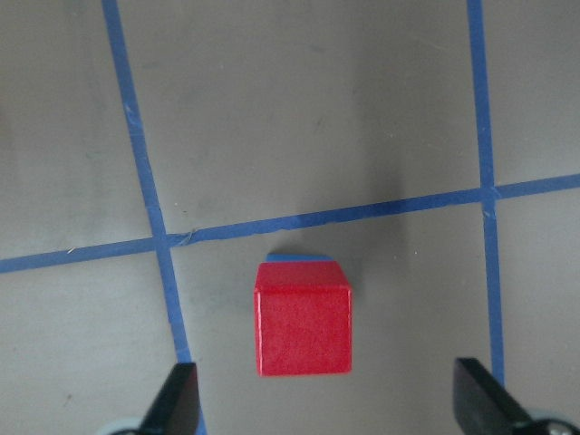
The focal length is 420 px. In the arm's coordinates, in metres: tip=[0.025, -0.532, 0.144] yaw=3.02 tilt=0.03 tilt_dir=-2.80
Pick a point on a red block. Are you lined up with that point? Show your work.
Red block: pixel (303, 316)
Spot straight below the gripper: (313, 323)
Error right in the image ≈ -0.005 m
Error up in the image ≈ 0.003 m
Image right, in the arm's axes = (cos(yaw), sin(yaw)) = (cos(3.02), sin(3.02)) = (-0.993, 0.121)
Image up, in the arm's axes = (-sin(yaw), cos(yaw)) = (-0.121, -0.993)
Move = error right × image right + error up × image up = -0.005 × (-0.993, 0.121) + 0.003 × (-0.121, -0.993) = (0.005, -0.004) m
Target = tip + move = (0.025, -0.532) + (0.005, -0.004) = (0.030, -0.536) m
Distance to move = √(0.005² + (-0.004)²) = 0.006 m
Lined up (within 0.02 m)? 0.006 < 0.02, so yes
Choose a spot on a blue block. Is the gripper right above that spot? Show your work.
Blue block: pixel (299, 258)
Spot straight below the gripper: (313, 323)
Error right in the image ≈ -0.004 m
Error up in the image ≈ 0.015 m
Image right, in the arm's axes = (cos(yaw), sin(yaw)) = (cos(3.02), sin(3.02)) = (-0.993, 0.121)
Image up, in the arm's axes = (-sin(yaw), cos(yaw)) = (-0.121, -0.993)
Move = error right × image right + error up × image up = -0.004 × (-0.993, 0.121) + 0.015 × (-0.121, -0.993) = (0.002, -0.015) m
Target = tip + move = (0.025, -0.532) + (0.002, -0.015) = (0.027, -0.547) m
Distance to move = √(0.002² + (-0.015)²) = 0.015 m
Lined up (within 0.02 m)? 0.015 < 0.02, so yes
